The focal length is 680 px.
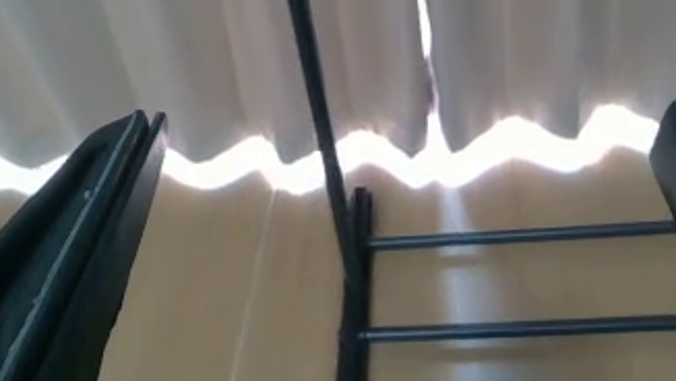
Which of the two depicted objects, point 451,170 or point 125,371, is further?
point 451,170

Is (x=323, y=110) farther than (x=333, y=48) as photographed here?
No

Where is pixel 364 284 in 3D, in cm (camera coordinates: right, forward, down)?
(3.7, 92.2, 12.8)

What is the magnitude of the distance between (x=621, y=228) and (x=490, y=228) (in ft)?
0.600

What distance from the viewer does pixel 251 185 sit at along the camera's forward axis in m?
1.131

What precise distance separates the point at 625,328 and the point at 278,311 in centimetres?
45.4

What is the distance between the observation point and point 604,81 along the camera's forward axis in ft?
3.353

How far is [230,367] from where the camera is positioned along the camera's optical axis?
0.884 m

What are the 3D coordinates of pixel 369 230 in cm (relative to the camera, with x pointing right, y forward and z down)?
(4.7, 100.9, 5.9)

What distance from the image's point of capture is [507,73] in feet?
3.381

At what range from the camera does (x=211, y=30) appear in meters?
1.020

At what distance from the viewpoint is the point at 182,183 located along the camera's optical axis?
3.816ft

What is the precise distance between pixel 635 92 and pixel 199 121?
709 millimetres

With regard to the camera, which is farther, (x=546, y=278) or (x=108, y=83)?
(x=108, y=83)

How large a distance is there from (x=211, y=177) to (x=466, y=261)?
0.466 metres

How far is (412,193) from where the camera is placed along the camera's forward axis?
1.075 metres

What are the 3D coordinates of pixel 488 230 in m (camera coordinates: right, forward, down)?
(0.226, 0.996, 0.059)

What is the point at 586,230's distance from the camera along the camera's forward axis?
0.943 metres

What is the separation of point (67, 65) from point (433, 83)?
58.0 cm

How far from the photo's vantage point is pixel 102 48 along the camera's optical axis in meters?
1.058

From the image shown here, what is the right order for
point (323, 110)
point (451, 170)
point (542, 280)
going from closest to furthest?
point (323, 110) < point (542, 280) < point (451, 170)

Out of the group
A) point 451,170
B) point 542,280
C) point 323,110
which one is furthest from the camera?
point 451,170

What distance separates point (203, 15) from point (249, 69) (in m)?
0.109
